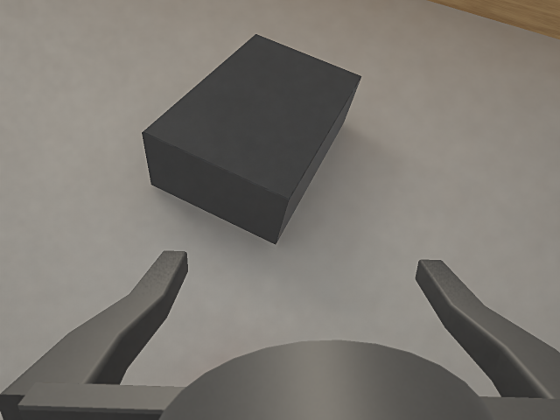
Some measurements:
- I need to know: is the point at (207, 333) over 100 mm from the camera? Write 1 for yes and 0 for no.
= 1
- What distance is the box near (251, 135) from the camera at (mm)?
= 250
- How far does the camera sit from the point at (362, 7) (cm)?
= 54.2
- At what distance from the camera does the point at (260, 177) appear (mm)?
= 228
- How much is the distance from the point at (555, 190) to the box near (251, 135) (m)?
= 0.313
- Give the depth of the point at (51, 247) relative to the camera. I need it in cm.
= 23.4
